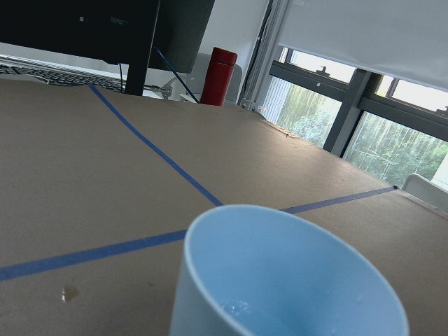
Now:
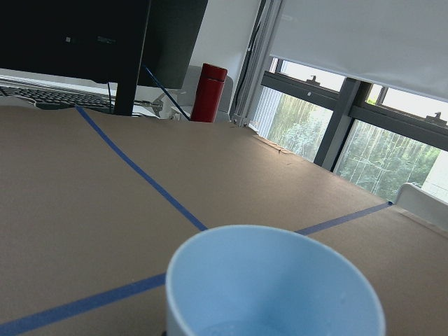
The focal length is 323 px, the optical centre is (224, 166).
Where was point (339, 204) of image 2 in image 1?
[345, 185]
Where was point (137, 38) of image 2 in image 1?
[149, 18]
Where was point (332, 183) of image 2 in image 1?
[338, 166]
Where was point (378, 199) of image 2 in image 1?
[383, 183]
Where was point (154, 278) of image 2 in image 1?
[165, 235]
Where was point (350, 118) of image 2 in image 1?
[359, 110]
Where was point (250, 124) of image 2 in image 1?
[258, 109]
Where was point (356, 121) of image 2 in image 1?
[365, 114]
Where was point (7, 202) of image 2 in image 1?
[26, 163]
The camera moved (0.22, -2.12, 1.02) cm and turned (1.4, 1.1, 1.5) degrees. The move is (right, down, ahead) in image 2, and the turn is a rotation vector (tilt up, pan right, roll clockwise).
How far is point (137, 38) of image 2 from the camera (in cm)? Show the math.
Match in image 1: (149, 18)
Lens distortion: small
Corrected for the turn = (149, 18) rotated by (-1.4, -1.1, -1.5) degrees = (140, 29)
Shift in y = 29 - 38 = -9 px, too small to triangulate
Depth by eye ~ 61.2 cm
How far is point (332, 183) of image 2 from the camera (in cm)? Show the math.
Match in image 1: (338, 166)
Lens distortion: small
Corrected for the turn = (338, 166) rotated by (-1.4, -1.1, -1.5) degrees = (331, 171)
Shift in y = 171 - 183 = -12 px
Pixels from centre = 171 - 166 = 5 px
Depth = (focal length * move down - pixels from centre * move ahead) / shift = (323 * (-2.12) - 5 * 1.02) / (-12) = (-684.76 - 5.1) / (-12) = -689.86 / (-12) = 57.5 cm
